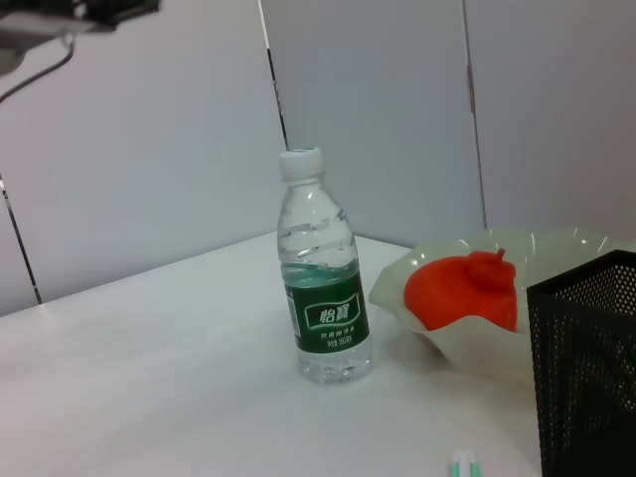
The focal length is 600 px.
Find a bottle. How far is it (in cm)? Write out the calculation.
Location: (316, 240)
Opposite edges: (301, 149), (338, 381)
Size in the image = sqrt((338 - 301)^2 + (381 - 149)^2) = 235 px
Real size: about 17.6 cm
Distance from the camera = focal length * real size / size in the image = 600 * 17.6 / 235 = 44.9 cm
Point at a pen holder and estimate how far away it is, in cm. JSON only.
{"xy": [581, 310], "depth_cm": 27.0}
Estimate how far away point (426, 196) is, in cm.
70.5
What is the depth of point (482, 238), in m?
0.566
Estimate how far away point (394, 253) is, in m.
0.747
